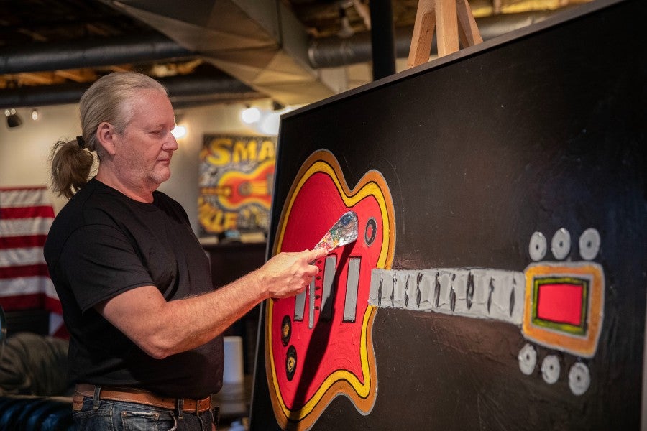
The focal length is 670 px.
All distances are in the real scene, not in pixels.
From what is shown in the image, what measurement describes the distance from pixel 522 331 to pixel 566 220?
19 centimetres

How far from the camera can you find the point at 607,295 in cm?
89

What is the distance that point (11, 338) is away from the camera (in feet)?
10.7

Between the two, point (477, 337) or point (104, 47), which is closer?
point (477, 337)

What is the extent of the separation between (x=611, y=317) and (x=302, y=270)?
68 cm

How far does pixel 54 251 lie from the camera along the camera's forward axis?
142cm

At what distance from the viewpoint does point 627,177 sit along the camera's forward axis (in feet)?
2.88

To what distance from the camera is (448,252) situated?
1.20 m

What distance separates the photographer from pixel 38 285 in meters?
5.82

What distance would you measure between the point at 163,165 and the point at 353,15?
515 centimetres

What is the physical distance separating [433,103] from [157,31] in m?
4.37

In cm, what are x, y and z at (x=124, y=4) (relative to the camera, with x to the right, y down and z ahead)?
(-107, -113, 361)

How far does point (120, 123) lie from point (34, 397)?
193cm

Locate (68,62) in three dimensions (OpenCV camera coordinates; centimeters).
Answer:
(-198, -118, 522)

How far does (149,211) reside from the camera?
1.53m

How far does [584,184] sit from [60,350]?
3.15m

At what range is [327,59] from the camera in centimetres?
532

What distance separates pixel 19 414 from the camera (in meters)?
2.69

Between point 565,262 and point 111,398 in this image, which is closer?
point 565,262

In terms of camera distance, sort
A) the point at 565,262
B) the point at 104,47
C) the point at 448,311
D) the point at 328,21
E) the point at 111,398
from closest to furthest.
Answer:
the point at 565,262
the point at 448,311
the point at 111,398
the point at 104,47
the point at 328,21

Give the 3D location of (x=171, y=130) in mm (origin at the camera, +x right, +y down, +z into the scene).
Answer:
(-354, -198, 1567)

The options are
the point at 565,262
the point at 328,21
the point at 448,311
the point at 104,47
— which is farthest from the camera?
the point at 328,21

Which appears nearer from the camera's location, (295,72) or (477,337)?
(477,337)
